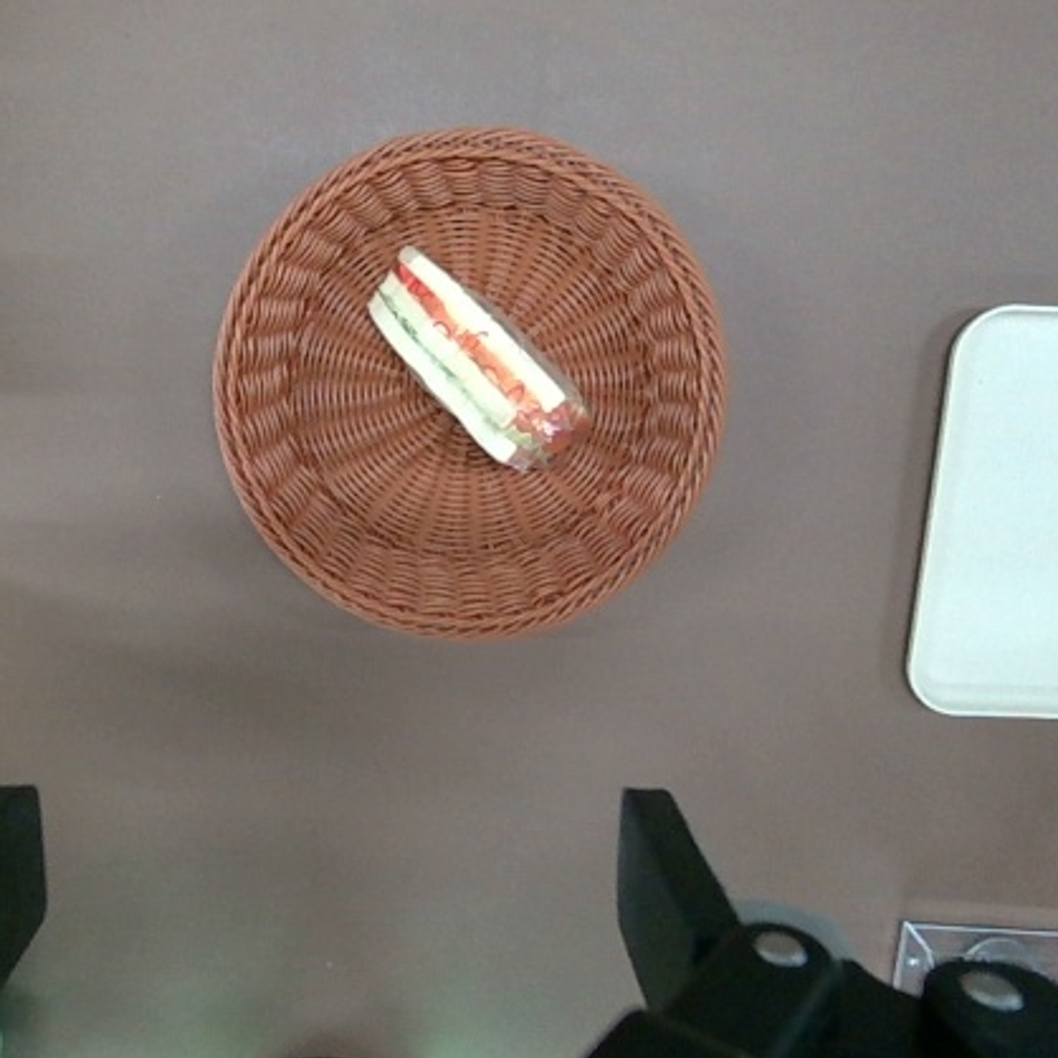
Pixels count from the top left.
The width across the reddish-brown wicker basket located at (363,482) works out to 29.1 centimeters.
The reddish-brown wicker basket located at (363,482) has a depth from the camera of 62.0 centimeters.
